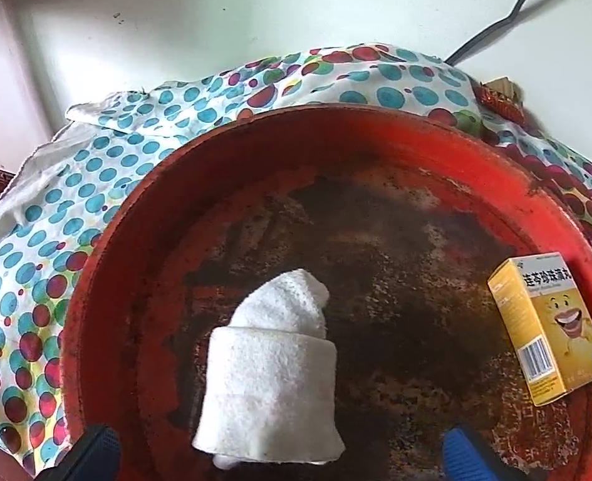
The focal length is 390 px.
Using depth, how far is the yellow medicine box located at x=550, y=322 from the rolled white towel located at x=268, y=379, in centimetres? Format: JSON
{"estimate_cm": 16.5}

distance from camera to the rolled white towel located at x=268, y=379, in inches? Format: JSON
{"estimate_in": 5.1}

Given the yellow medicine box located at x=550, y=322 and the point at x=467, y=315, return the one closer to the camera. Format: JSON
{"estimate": "yellow medicine box located at x=550, y=322"}

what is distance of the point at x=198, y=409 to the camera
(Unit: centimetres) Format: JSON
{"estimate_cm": 16.4}

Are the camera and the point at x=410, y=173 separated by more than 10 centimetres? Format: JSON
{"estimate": true}

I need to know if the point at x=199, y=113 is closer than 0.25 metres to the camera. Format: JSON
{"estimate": false}

